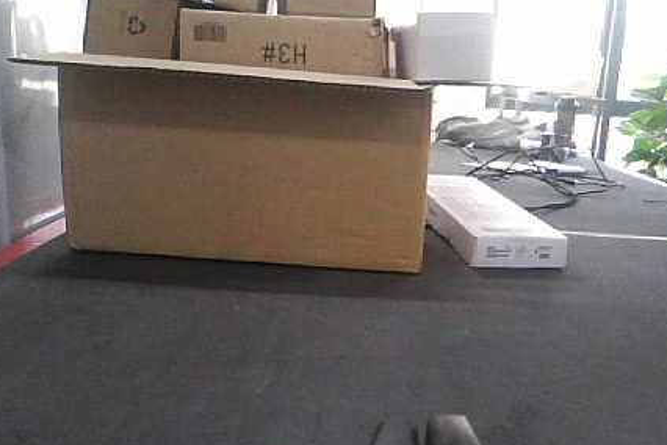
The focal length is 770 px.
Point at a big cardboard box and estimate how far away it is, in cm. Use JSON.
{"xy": [191, 159], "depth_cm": 94.5}
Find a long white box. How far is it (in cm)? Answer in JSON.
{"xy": [493, 234], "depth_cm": 107.3}
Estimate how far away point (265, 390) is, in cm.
62.5
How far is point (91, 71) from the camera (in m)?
0.909
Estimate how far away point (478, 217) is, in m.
1.174
